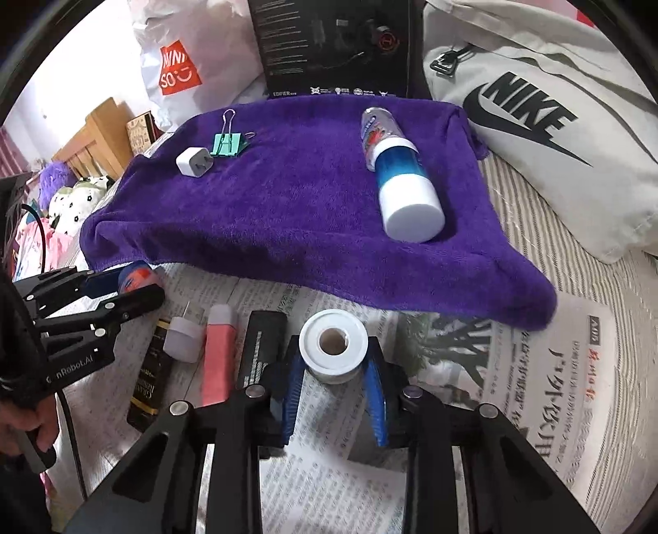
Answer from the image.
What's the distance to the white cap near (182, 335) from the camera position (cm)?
11.9 cm
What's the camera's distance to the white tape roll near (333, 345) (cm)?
11.0 cm
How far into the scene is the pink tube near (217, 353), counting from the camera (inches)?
4.8 in
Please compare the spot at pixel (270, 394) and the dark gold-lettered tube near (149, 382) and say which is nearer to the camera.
the spot at pixel (270, 394)
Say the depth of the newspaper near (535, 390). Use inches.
3.9 in
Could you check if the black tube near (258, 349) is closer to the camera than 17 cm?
yep
